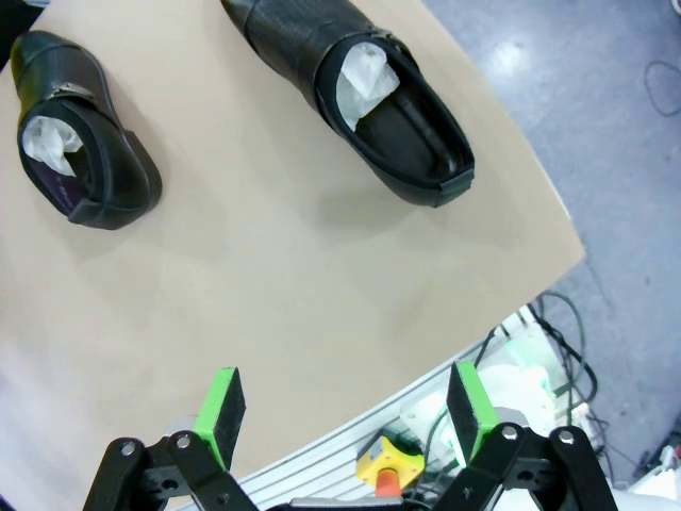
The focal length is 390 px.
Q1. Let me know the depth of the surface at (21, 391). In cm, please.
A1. It's 41.9 cm away.

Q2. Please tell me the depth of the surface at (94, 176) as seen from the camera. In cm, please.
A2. Close to 24.8 cm.

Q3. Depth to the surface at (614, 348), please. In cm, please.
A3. Depth: 132.0 cm.

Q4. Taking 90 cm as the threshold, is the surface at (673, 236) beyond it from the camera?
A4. yep

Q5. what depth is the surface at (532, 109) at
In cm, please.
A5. It's roughly 111.0 cm from the lens.

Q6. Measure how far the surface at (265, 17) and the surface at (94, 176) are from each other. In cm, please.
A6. The distance is about 17.7 cm.

